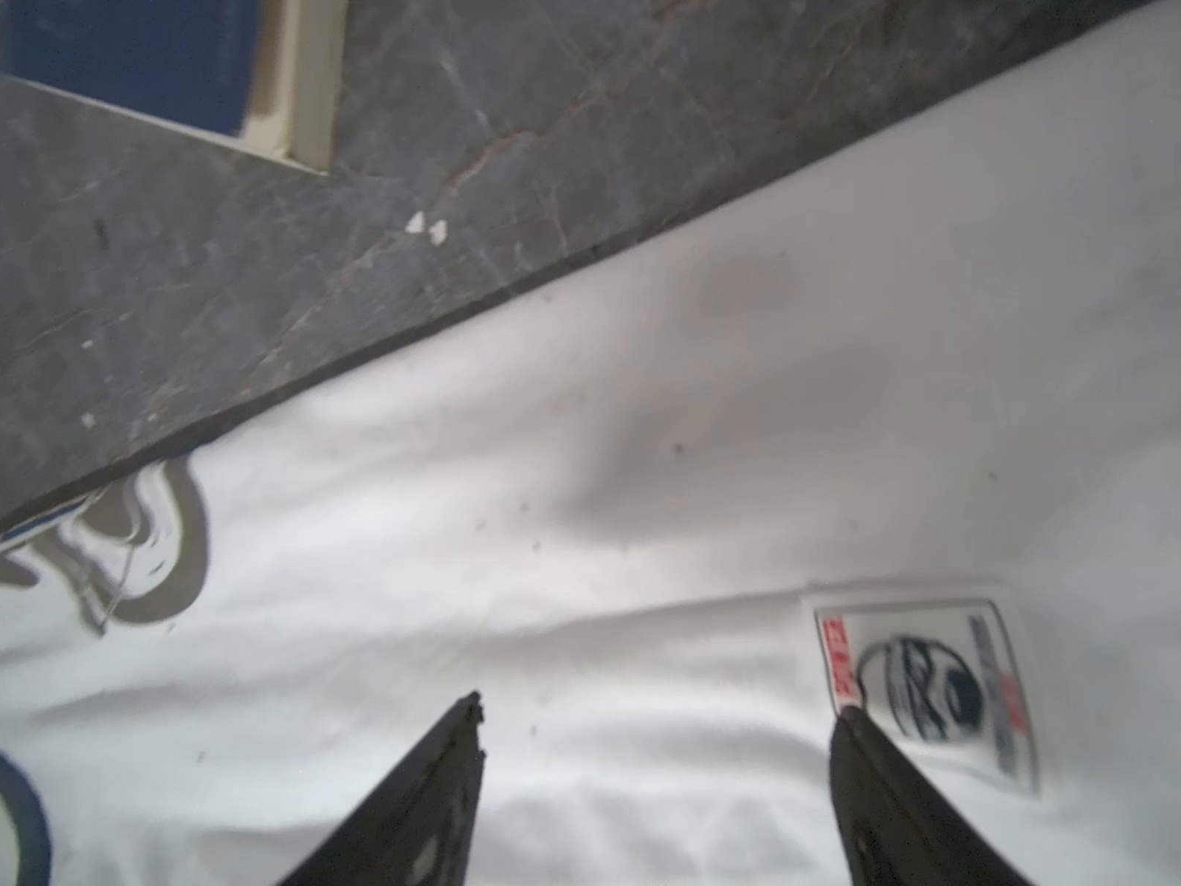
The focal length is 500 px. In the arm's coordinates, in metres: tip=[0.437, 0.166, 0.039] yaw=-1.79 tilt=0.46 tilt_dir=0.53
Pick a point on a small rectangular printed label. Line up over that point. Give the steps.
Small rectangular printed label: pixel (929, 682)
Where the gripper would land: (693, 641)
Error right in the picture ≈ 0.053 m
Error up in the picture ≈ -0.002 m
Picture right, in the arm's axes = (cos(yaw), sin(yaw)) = (cos(-1.79), sin(-1.79)) = (-0.217, -0.976)
Picture up, in the arm's axes = (-sin(yaw), cos(yaw)) = (0.976, -0.217)
Move = error right · picture right + error up · picture up = 0.053 · (-0.217, -0.976) + (-0.002) · (0.976, -0.217) = (-0.013, -0.051) m
Target = tip + move = (0.437, 0.166) + (-0.013, -0.051) = (0.424, 0.115) m
Distance to move = √((-0.013)² + (-0.051)²) = 0.053 m
Already lined up (within 0.02 m)? 0.053 ≥ 0.02, so no
